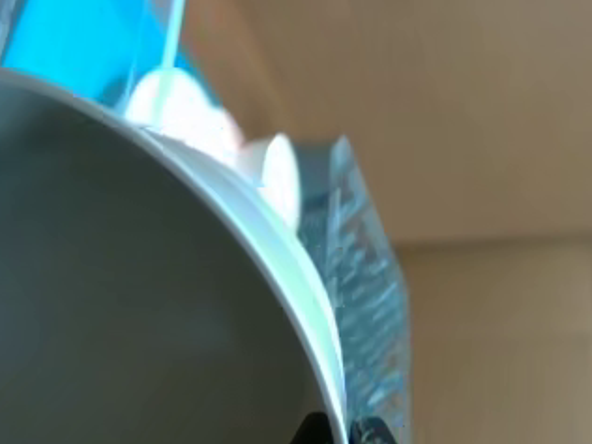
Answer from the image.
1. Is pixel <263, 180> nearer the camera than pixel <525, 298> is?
Yep
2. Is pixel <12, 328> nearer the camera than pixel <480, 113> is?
Yep
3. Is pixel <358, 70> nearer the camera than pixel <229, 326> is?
Nope
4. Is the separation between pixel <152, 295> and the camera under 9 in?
Yep
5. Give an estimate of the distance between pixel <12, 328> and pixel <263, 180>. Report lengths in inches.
11.1 in
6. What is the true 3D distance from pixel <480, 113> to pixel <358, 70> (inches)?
7.4 in
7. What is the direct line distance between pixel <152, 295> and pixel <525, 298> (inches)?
45.0 in
